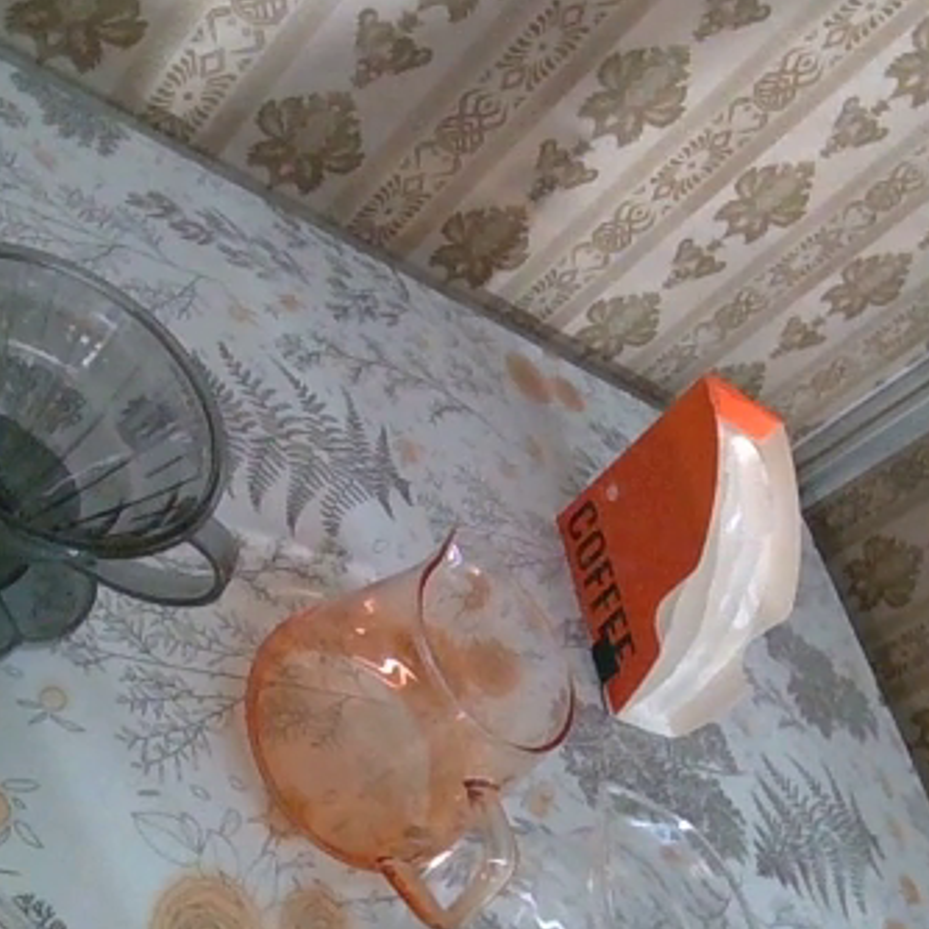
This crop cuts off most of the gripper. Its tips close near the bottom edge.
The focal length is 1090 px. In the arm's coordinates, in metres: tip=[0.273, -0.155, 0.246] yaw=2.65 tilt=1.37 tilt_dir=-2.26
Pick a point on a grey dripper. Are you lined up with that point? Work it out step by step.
Grey dripper: pixel (23, 449)
Spot straight below the gripper: below the picture
Gap right in the picture ≈ -0.016 m
Gap up in the picture ≈ 0.217 m
Picture right, in the arm's axes = (cos(yaw), sin(yaw)) = (cos(2.65), sin(2.65)) = (-0.882, 0.472)
Picture up, in the arm's axes = (-sin(yaw), cos(yaw)) = (-0.472, -0.882)
Move = gap right × picture right + gap up × picture up = -0.016 × (-0.882, 0.472) + 0.217 × (-0.472, -0.882) = (-0.088, -0.199) m
New position = tip + move = (0.273, -0.155) + (-0.088, -0.199) = (0.185, -0.354) m
Length of the move = √((-0.088)² + (-0.199)²) = 0.218 m
Lined up (within 0.02 m)? 0.218 ≥ 0.02, so no
